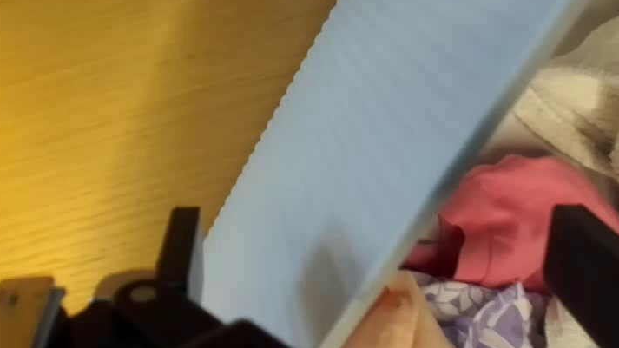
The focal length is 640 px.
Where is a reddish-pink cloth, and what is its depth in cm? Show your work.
Pixel: (510, 192)
Opposite edges: (437, 274), (589, 180)
Span in the image = √((589 - 437)² + (274 - 180)²) = 179 px
Actual span ≈ 8.0 cm
Depth = focal length × actual span / span in the image = 640 × 8.0 / 179 = 28.6 cm
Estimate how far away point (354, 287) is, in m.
0.161
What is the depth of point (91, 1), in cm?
27.1
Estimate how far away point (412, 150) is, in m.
0.161
